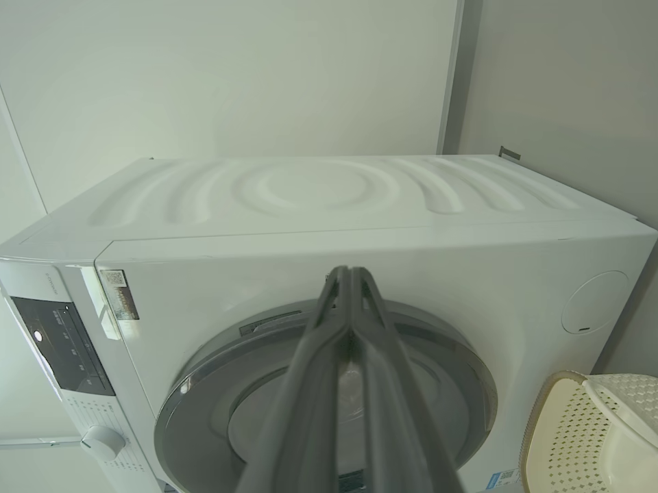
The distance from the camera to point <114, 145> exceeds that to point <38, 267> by 490 mm.
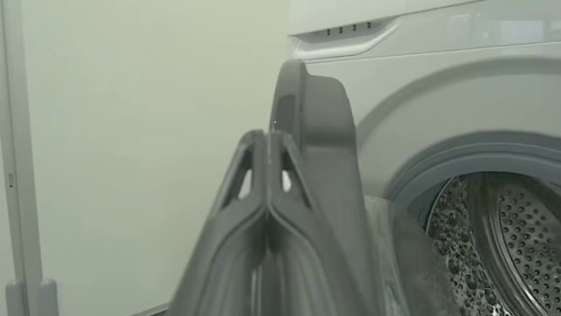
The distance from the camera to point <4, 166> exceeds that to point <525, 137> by 431 mm.
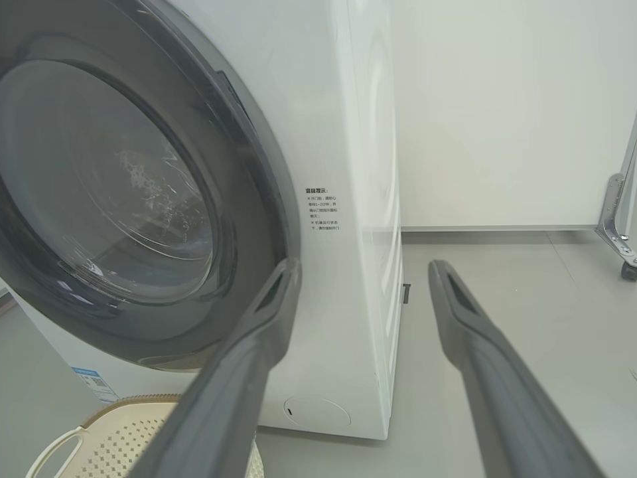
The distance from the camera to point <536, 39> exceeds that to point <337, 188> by 344 mm.
